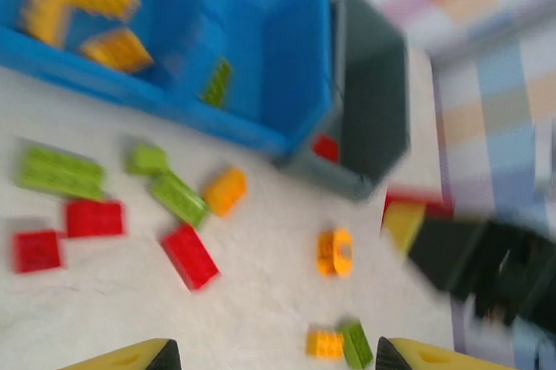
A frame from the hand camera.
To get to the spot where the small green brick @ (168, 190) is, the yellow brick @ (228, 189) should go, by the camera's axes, 0.058 m left, 0.002 m down and 0.022 m back.
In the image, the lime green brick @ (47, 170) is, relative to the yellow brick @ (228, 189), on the left.
